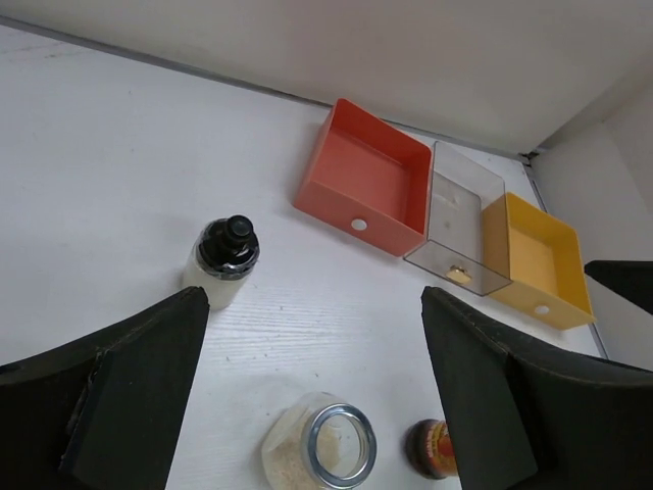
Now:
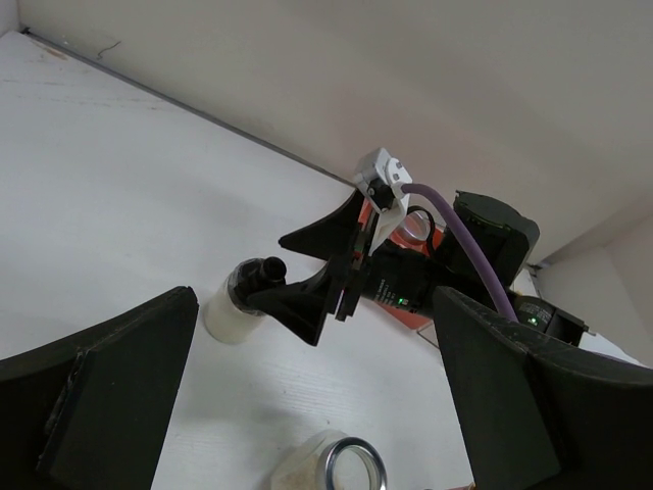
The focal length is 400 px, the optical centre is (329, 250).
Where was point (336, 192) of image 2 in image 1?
[296, 116]
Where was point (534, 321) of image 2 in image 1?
moved
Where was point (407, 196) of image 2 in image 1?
moved
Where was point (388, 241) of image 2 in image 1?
moved
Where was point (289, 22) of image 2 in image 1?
out of view
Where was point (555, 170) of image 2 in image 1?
[545, 44]
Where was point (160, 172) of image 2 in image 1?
[79, 136]
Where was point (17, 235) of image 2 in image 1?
out of view
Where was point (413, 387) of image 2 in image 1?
[404, 318]
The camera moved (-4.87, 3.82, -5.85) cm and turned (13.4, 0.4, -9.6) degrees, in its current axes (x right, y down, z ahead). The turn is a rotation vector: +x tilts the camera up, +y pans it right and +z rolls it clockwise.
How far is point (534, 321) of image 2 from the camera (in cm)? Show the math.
Match in image 1: it moved, so can't triangulate
Estimated depth ≈ 33.0 cm
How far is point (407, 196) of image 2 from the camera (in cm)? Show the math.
Match in image 1: it moved, so can't triangulate
Estimated depth ≈ 31.7 cm
